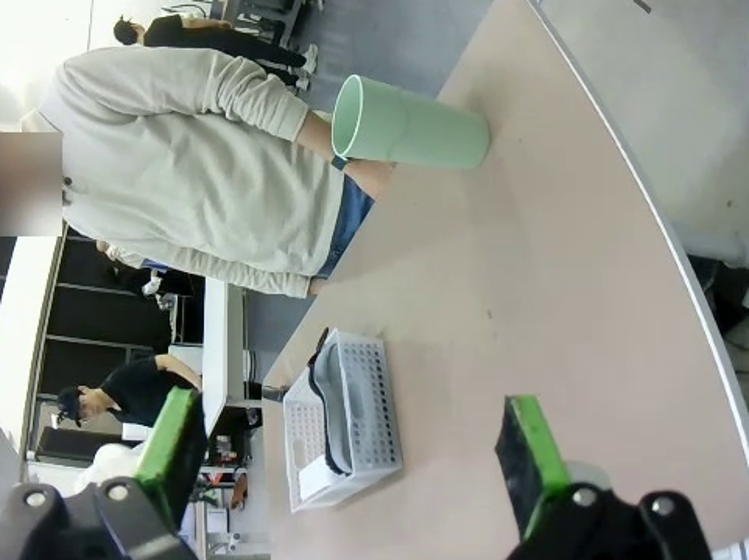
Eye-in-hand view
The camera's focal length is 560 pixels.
Query: Between the pale green cup and the basket, what's closest to the camera?
Result: pale green cup
Query: How long is the pale green cup, measured along its longest visible side, in metres? Just the number.
Result: 0.170
Query: Could you tell me whether the pale green cup would fit into a gap 0.047 m wide? Write 1 for yes and 0 for no.
Result: 0
